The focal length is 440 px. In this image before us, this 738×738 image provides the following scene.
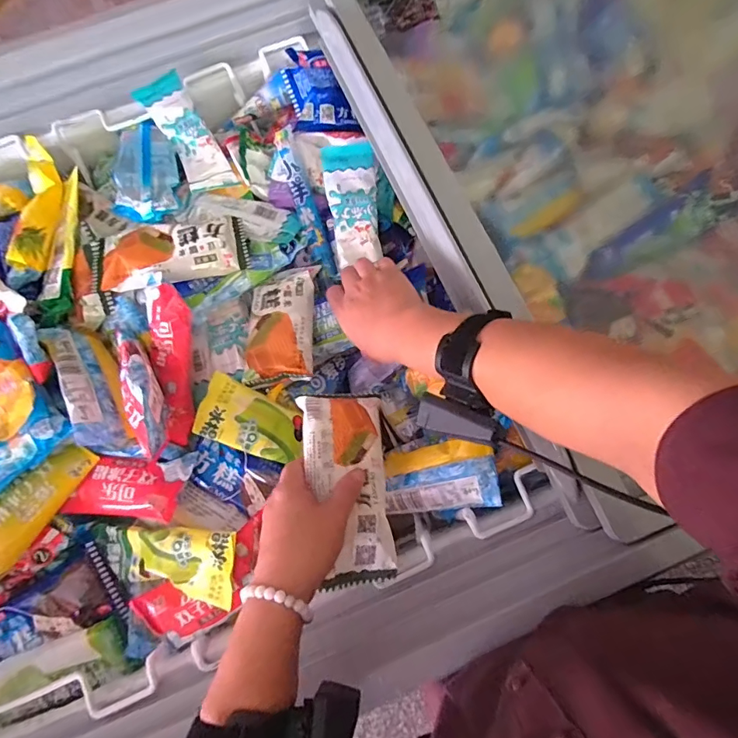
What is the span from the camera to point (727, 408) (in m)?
0.217

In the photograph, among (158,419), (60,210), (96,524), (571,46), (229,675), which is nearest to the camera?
(229,675)

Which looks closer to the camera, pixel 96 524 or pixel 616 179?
pixel 96 524

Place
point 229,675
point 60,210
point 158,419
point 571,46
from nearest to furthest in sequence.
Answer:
point 229,675 → point 158,419 → point 60,210 → point 571,46

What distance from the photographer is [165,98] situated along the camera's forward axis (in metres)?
0.561

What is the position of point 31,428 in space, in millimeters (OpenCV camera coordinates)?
(-349, 61, 459)

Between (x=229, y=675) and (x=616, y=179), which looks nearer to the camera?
(x=229, y=675)

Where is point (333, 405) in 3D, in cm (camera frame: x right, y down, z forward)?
(-3.4, 3.5, 42.6)

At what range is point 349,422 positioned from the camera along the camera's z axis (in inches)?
16.76

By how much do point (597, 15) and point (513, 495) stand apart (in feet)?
2.118

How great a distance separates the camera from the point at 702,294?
502mm

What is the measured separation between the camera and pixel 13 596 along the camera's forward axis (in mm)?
480

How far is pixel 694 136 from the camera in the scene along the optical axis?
60.4cm

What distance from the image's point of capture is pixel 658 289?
1.629 ft

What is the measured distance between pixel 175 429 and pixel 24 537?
17.4 cm

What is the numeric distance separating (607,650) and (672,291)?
41.1cm

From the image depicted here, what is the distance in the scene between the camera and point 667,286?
495 mm

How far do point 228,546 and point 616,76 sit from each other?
74.5 cm

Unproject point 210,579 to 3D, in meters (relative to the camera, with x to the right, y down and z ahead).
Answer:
(-0.152, 0.202, 0.427)

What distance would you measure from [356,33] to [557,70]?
285mm

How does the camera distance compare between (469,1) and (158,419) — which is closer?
(158,419)

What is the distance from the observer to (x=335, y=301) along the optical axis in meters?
0.473

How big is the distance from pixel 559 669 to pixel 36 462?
507 millimetres
